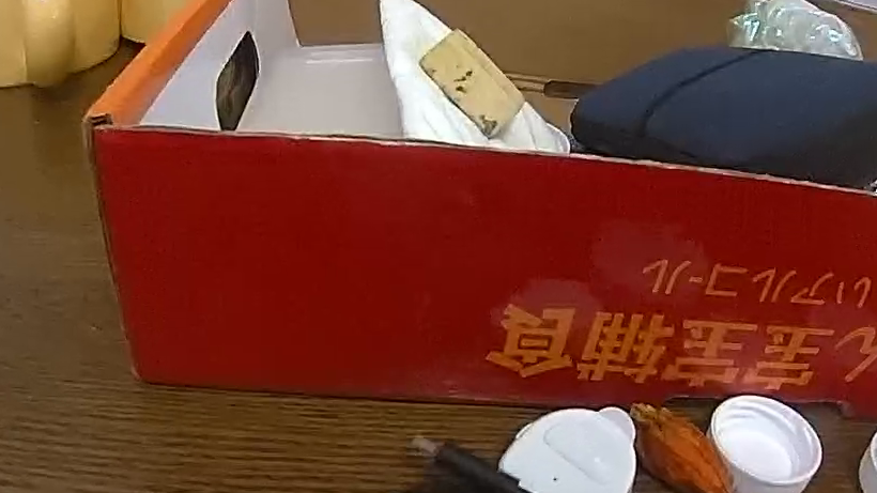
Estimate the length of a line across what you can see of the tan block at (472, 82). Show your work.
Physical span ~ 3.2 cm
Edge pixels: (436, 44), (510, 122)
Span in the image = sqrt((510 - 436)**2 + (122 - 44)**2) = 108 px
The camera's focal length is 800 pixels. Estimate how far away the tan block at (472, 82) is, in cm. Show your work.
Depth = focal length * physical span / span in the image = 800 * 3.2 / 108 = 23.7 cm
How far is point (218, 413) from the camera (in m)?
0.188
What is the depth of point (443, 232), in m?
0.159
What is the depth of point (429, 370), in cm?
18.4
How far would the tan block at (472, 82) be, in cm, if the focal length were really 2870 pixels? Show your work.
Depth = focal length * physical span / span in the image = 2870 * 3.2 / 108 = 85.0 cm
